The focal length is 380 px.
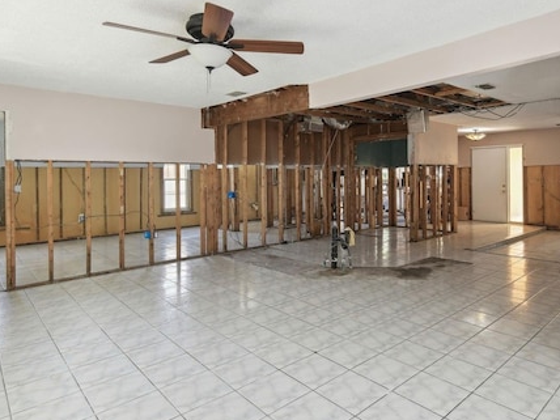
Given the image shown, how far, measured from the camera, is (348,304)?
4585 millimetres

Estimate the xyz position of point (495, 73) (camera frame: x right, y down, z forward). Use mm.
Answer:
(2810, -1772, 4558)

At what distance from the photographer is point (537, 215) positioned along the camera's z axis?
406 inches

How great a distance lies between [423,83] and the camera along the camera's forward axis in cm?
408

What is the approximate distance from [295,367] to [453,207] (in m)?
8.12

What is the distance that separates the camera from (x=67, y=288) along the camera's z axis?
233 inches

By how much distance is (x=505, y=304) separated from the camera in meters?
4.33

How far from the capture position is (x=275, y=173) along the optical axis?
39.2 feet

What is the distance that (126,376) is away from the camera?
3.22 m

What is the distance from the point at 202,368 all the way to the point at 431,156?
24.1 ft

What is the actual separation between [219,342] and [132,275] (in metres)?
3.28

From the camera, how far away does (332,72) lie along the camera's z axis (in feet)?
16.4

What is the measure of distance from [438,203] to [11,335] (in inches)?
336

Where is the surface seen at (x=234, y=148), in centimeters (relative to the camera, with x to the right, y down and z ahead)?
(-93, -133, 814)

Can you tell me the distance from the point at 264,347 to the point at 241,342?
0.26 metres

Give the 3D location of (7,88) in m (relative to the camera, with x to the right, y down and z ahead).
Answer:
(-3.90, -1.78, 5.79)

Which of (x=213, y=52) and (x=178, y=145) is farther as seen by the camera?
(x=178, y=145)

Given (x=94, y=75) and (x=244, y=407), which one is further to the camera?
(x=94, y=75)

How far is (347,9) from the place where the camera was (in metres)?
3.06

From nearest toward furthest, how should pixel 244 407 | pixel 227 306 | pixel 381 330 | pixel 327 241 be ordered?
1. pixel 244 407
2. pixel 381 330
3. pixel 227 306
4. pixel 327 241

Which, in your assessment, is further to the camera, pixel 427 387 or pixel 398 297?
pixel 398 297

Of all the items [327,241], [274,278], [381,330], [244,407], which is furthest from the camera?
[327,241]

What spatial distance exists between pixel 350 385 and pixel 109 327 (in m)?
2.69
